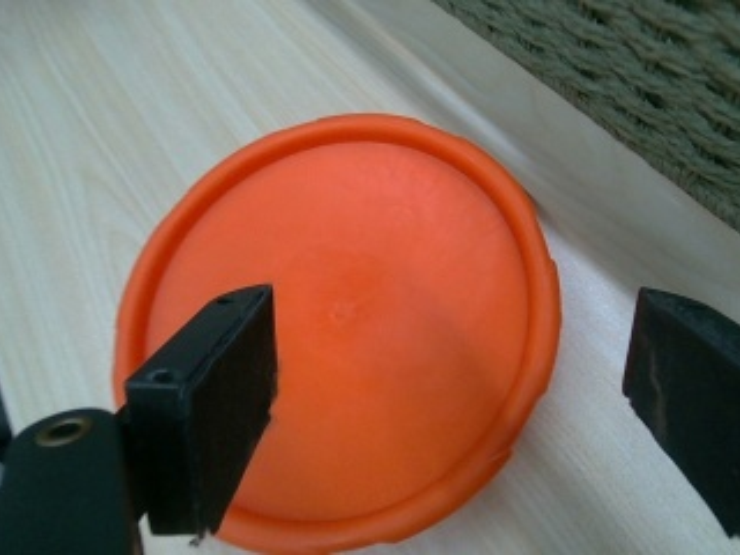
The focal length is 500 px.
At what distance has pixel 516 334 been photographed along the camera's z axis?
153 millimetres

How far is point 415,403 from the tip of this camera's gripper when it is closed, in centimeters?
5.7

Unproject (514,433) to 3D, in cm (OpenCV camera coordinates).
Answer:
(4.1, 4.4, 13.9)

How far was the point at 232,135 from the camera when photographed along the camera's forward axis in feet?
0.772

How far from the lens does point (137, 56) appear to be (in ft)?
0.907

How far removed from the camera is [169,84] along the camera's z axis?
26.1 centimetres

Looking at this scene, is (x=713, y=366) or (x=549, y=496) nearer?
(x=713, y=366)

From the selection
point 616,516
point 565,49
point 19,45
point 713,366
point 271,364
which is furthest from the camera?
point 19,45

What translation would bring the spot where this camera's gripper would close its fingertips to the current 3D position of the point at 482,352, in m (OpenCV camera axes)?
(0.020, 0.015, 0.045)

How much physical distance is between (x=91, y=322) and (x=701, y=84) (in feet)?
0.773

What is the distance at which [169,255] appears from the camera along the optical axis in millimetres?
193

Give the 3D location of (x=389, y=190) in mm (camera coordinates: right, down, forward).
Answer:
(7, -31, 182)

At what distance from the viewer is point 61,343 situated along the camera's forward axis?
0.214 meters

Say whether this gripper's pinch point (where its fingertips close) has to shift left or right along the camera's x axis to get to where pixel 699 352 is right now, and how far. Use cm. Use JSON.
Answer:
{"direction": "right", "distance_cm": 3.6}

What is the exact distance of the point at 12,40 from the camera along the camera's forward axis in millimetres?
312

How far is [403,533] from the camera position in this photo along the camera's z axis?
0.447ft

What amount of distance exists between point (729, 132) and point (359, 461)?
5.79 inches

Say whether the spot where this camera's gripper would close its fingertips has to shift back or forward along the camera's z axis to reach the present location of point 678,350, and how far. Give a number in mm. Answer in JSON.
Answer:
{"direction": "back", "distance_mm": 31}

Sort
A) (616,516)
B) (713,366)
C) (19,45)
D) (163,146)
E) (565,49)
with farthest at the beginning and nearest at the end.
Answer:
(19,45) > (163,146) > (565,49) > (616,516) > (713,366)

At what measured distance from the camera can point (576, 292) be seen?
0.166 meters

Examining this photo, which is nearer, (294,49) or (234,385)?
(234,385)

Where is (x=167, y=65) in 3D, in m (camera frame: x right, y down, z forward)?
(-0.105, -0.110, 0.267)

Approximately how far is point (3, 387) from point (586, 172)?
24.6cm

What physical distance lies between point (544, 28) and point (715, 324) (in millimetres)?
142

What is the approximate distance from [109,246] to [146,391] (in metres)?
0.186

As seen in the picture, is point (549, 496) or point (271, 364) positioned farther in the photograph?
point (549, 496)

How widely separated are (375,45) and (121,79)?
0.455 feet
